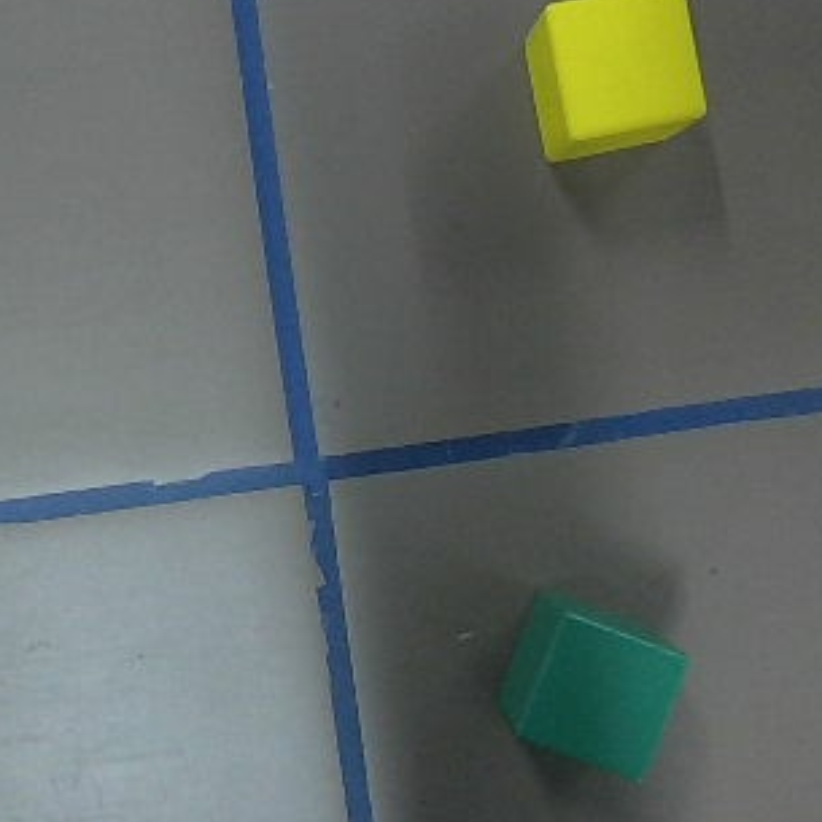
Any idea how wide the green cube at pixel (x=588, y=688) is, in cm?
5.8 cm
